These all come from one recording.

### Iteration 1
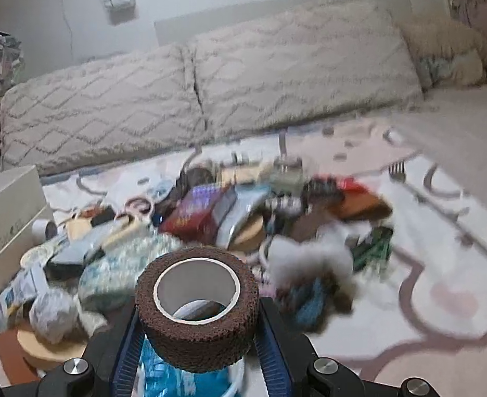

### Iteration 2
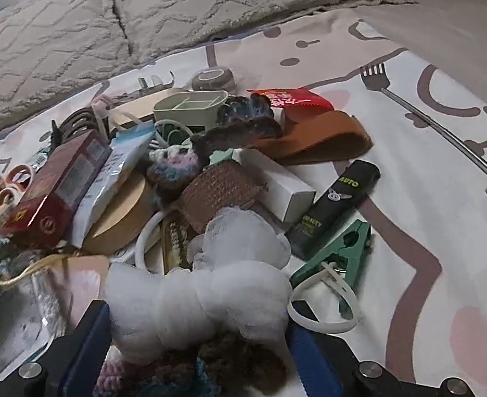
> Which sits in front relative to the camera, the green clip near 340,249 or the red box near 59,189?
The green clip
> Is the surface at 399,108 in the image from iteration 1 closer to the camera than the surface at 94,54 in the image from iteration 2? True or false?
False
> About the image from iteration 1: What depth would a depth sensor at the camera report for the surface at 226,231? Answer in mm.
~322 mm
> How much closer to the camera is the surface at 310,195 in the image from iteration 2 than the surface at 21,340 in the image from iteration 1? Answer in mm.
38 mm
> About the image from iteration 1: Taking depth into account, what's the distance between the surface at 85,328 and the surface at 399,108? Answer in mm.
~895 mm
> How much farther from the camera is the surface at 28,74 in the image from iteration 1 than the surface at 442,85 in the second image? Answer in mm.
1013 mm
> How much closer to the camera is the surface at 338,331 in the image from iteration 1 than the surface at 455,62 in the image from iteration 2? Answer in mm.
80 mm
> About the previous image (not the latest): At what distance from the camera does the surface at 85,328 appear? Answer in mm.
~240 mm
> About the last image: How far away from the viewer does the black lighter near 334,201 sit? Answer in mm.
~177 mm
